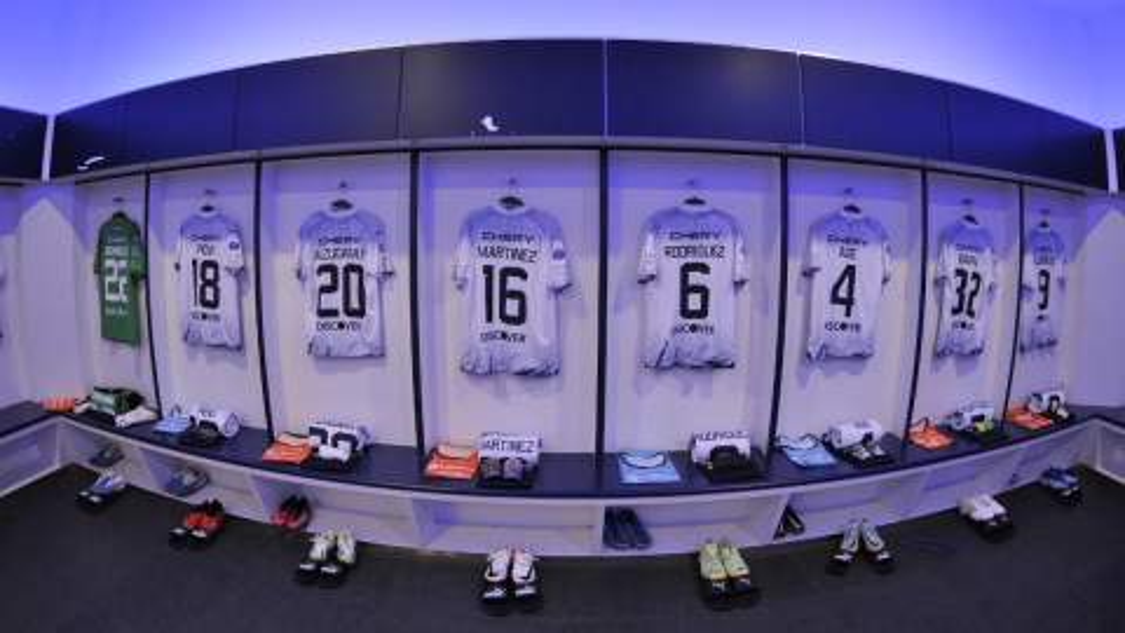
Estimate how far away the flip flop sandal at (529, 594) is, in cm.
208.2
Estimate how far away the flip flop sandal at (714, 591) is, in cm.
211.3
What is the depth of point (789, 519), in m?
2.541
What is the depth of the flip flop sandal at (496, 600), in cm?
207.6
